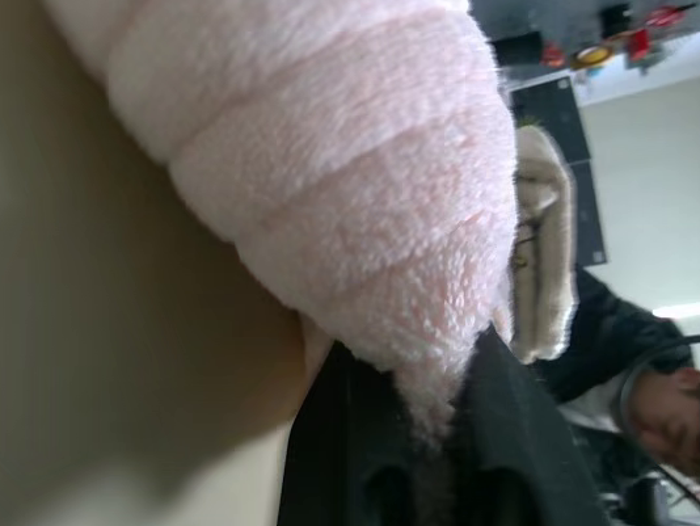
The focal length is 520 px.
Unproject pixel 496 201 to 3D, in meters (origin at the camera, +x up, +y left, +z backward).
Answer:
(0.008, -0.018, -0.063)

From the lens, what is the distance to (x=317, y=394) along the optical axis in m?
0.064

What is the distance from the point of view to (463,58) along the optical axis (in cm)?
6.4

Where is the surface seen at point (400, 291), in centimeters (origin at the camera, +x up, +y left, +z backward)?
(-0.3, -0.6, -6.1)

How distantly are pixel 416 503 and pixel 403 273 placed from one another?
0.029m

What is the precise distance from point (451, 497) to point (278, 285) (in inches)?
1.37

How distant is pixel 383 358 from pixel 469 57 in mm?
39

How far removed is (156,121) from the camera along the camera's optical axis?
0.209 ft

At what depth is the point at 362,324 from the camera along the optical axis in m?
0.063

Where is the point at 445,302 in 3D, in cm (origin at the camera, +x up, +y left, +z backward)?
(-0.5, -1.1, -6.1)

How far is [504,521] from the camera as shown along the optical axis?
59 mm

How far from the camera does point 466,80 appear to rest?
0.063 metres

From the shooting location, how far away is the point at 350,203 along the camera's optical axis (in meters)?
0.060

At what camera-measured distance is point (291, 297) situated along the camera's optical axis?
0.066 meters

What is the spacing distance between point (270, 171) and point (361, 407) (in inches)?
1.18

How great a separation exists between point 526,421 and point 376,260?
26mm

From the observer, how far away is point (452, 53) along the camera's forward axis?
0.063 metres
